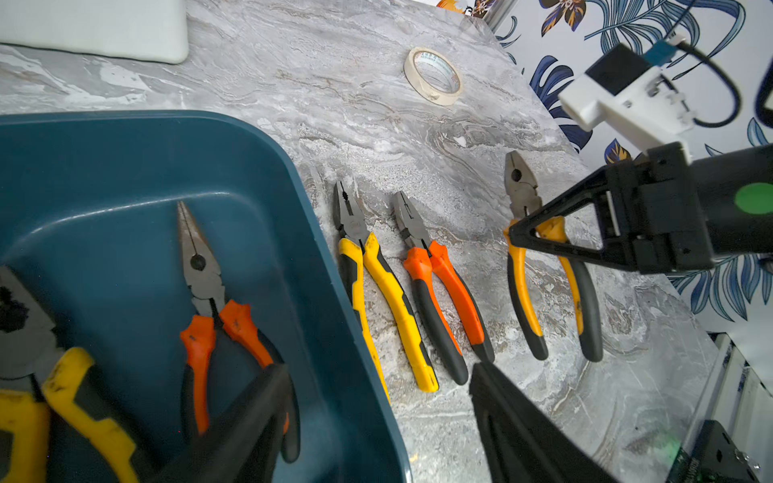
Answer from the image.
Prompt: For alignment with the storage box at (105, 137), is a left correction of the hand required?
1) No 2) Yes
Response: 2)

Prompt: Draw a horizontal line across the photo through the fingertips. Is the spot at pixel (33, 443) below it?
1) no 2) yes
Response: 2)

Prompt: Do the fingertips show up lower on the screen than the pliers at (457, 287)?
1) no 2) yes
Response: 2)

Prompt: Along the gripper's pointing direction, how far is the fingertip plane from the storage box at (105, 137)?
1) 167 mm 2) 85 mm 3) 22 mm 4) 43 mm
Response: 2)

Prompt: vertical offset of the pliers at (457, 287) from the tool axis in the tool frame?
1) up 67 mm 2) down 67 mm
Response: 2)

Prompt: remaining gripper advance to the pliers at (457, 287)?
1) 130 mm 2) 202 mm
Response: 1)

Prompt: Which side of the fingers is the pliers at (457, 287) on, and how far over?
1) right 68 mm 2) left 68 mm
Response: 1)

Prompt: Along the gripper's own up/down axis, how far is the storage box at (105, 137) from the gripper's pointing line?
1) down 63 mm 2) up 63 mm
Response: 2)

